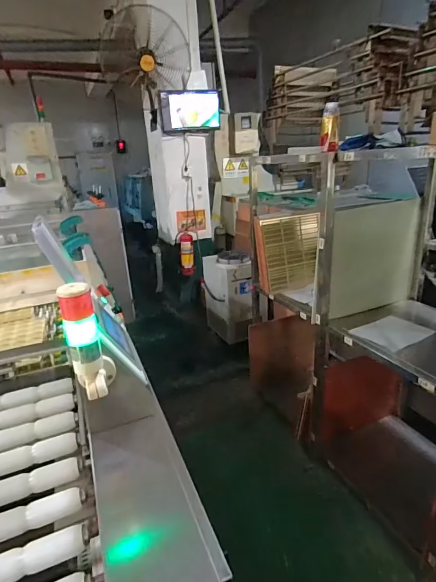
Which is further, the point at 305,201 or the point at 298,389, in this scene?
the point at 305,201

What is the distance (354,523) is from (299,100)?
1987 mm

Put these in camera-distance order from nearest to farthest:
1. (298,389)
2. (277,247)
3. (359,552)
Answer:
(359,552) → (277,247) → (298,389)

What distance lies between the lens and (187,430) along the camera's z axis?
2602 mm

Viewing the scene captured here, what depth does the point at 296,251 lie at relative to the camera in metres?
2.062

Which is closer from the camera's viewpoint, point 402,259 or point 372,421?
point 402,259

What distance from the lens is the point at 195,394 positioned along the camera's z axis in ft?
8.654

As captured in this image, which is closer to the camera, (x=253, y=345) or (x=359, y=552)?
(x=359, y=552)

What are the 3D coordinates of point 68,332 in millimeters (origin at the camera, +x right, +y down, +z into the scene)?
(-241, 67, 573)

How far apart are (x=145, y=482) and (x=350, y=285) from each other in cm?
151.7

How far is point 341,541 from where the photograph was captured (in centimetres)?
153.5

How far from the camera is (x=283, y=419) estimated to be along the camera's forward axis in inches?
95.32

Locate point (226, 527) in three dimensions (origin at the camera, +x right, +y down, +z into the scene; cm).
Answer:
(5.8, 158.1, 237.2)

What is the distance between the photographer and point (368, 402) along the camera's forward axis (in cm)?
212.5

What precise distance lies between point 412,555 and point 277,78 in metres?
2.218

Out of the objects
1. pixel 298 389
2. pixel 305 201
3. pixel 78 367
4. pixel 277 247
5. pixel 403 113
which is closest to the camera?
pixel 78 367

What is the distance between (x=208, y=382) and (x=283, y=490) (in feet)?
2.819

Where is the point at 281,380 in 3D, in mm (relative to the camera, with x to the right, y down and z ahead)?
(424, 599, 2387)

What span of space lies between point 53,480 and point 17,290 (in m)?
1.105

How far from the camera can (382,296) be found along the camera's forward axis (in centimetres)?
181.9

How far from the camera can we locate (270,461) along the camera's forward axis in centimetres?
239.8

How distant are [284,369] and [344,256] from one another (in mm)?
950

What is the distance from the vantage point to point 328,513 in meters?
1.688
